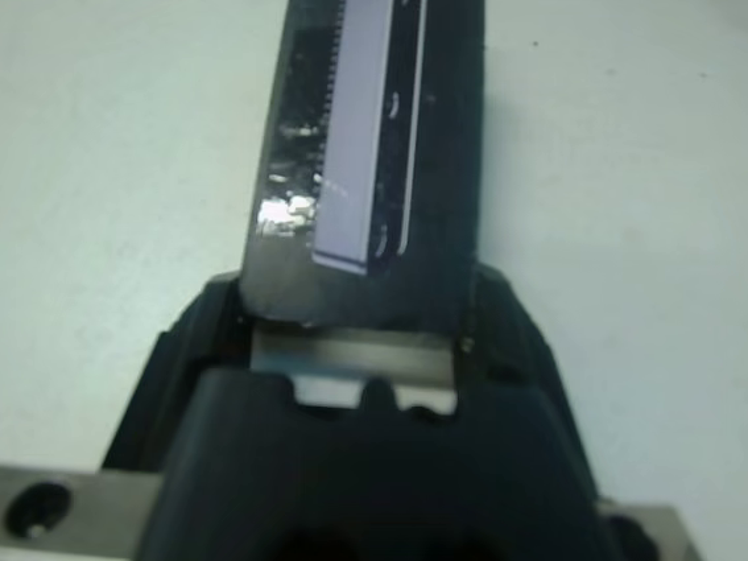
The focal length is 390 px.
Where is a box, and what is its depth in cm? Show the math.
Location: (362, 242)
Opposite edges: (263, 148), (478, 163)
Size in the image = √((478 − 263)² + (163 − 148)²) = 216 px
Physical size ≈ 5.5 cm
Distance from the camera = focal length × physical size ÷ size in the image = 390 × 5.5 ÷ 216 = 9.9 cm
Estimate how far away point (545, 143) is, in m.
0.135
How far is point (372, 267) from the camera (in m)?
0.091
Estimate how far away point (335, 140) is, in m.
0.099
